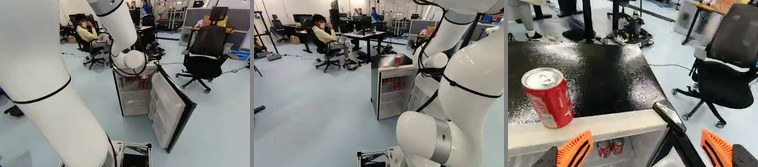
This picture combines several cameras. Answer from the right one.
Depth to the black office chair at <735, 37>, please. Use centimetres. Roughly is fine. 117 cm.
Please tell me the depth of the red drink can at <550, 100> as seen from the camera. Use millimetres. 218 mm.
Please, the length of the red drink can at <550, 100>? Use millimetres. 111 mm.
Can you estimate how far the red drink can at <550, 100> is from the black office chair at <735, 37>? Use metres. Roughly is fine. 1.42 m.
